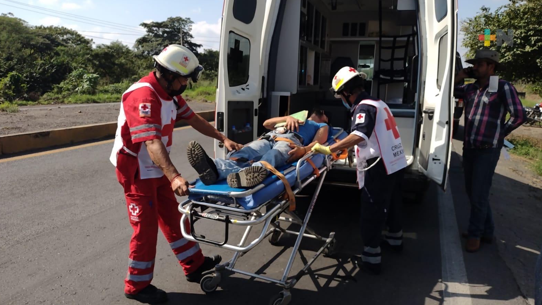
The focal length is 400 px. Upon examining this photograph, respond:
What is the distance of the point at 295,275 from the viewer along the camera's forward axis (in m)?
3.38

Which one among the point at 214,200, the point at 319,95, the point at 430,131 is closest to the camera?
the point at 214,200

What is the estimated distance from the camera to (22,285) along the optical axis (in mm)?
3106

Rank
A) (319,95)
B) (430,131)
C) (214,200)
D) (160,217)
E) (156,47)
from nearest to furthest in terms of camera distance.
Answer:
(214,200)
(160,217)
(430,131)
(319,95)
(156,47)

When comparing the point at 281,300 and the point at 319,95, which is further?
the point at 319,95

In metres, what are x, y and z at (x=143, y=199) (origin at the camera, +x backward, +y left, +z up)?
(-2.93, 0.95, -0.35)

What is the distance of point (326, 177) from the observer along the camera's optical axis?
4369 mm

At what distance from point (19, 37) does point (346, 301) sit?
33767 mm

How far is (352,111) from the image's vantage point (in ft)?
11.7

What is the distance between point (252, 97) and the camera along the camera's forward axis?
481cm

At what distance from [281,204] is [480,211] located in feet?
7.92

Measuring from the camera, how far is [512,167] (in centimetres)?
804

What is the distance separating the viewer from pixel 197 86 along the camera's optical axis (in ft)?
86.6

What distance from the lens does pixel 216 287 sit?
313 centimetres

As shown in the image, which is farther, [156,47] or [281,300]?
[156,47]

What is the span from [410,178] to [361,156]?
0.99 meters

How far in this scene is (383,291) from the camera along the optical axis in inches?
128

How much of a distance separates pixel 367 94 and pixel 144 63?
35331 mm

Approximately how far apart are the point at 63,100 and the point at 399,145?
1807 centimetres

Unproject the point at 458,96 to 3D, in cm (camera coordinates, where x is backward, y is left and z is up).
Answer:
(-462, -219, 65)

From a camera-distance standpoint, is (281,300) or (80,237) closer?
(281,300)

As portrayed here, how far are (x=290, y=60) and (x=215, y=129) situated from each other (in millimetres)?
1997

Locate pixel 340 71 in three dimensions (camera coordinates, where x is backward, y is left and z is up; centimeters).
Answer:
(-354, -62, 73)
